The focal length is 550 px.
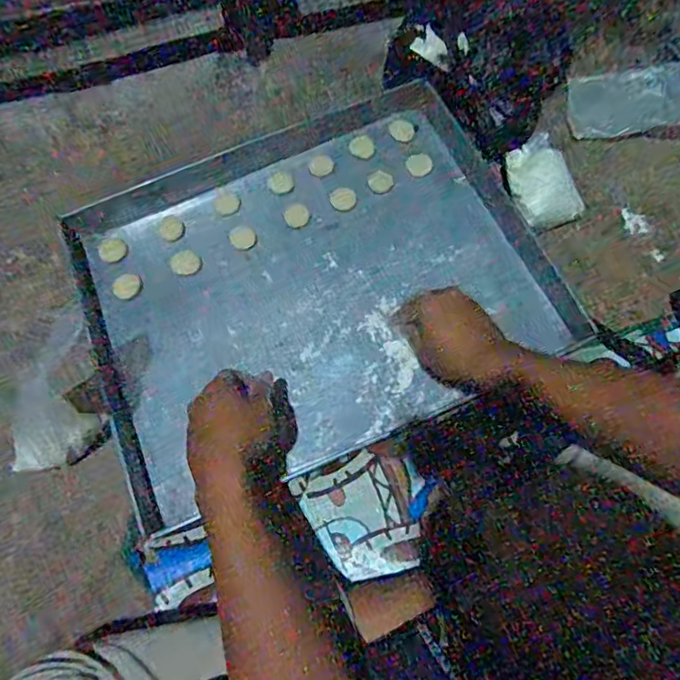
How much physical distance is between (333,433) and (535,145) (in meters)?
0.441

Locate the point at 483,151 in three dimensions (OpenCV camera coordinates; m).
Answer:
(0.183, -0.240, 0.695)

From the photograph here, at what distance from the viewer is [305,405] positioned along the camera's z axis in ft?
2.013

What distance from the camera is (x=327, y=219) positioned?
0.712m

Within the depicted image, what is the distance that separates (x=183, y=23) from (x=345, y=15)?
0.224 metres

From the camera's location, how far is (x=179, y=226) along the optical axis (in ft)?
2.356

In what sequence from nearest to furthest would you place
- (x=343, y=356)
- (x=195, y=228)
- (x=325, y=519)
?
1. (x=325, y=519)
2. (x=343, y=356)
3. (x=195, y=228)

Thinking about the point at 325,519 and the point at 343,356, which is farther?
the point at 343,356

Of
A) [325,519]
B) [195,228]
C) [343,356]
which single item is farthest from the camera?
[195,228]

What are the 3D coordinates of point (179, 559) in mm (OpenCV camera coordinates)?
(-161, 221, 550)

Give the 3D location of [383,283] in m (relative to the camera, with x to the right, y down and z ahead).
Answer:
(0.053, -0.069, 0.670)

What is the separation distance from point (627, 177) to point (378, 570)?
0.593 metres

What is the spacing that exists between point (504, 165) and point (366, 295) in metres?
0.243

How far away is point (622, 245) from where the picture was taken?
0.664 metres

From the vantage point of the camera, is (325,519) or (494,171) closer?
(325,519)

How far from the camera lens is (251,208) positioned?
2.362 feet

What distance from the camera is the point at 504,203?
2.225ft

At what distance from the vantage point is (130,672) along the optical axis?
42.5 centimetres

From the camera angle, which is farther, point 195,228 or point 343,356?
point 195,228

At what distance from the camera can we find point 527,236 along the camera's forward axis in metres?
0.662

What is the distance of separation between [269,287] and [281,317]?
46 millimetres

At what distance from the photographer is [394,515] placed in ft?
1.852

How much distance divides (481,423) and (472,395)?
35mm
